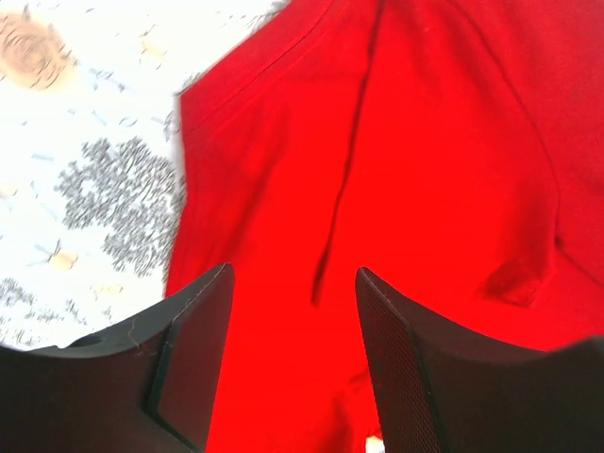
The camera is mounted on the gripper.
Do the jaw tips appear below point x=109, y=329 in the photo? No.
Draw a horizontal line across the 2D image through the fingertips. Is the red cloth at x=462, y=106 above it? Yes.
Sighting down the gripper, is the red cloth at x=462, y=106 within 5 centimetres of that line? No.
